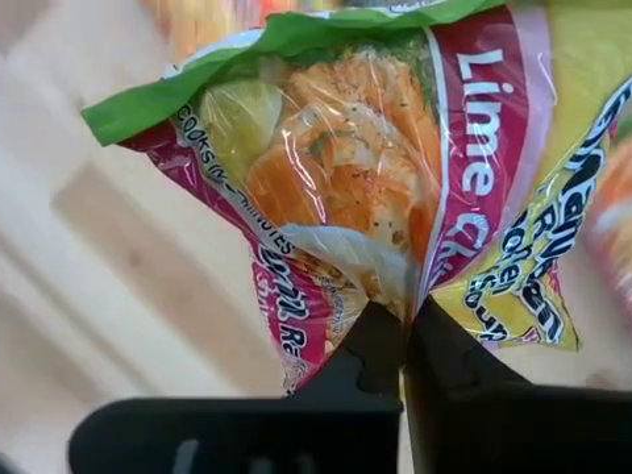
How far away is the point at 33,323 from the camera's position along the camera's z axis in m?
0.276

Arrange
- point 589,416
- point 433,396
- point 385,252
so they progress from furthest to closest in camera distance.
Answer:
point 385,252
point 433,396
point 589,416

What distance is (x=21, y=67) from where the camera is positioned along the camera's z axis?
10.34 inches

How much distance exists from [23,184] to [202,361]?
151mm

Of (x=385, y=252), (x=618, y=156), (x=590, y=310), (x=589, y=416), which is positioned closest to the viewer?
(x=589, y=416)

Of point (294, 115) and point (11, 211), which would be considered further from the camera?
point (11, 211)

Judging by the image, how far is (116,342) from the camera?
0.901ft

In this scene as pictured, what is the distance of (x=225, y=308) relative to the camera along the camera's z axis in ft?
0.883

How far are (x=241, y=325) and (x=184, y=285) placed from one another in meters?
0.043

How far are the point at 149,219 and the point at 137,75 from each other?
0.278ft

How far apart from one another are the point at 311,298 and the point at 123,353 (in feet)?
0.699

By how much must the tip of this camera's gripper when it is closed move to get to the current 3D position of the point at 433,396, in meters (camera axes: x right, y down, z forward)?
(-0.001, 0.006, -0.042)

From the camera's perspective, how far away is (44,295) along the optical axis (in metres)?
0.274

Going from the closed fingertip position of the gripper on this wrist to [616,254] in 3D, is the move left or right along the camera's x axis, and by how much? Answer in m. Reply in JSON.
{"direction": "right", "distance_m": 0.139}

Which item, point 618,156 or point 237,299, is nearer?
point 618,156

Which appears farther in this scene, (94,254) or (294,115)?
(94,254)

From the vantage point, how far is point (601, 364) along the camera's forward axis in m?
0.257

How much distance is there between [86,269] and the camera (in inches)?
10.69

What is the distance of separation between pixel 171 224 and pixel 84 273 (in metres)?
0.062

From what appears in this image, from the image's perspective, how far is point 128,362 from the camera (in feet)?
0.904

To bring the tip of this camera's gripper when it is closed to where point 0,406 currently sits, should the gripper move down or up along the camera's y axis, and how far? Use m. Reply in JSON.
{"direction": "down", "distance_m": 0.088}

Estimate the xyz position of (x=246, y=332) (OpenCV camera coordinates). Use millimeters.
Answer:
(-42, 60, 270)

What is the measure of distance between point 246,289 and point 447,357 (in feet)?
0.684

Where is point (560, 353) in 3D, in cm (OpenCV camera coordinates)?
(15.6, 7.4, 25.8)

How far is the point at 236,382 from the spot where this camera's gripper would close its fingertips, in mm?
193

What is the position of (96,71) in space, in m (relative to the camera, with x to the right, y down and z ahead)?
(-0.128, -0.097, 0.260)

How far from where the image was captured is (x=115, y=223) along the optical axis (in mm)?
268
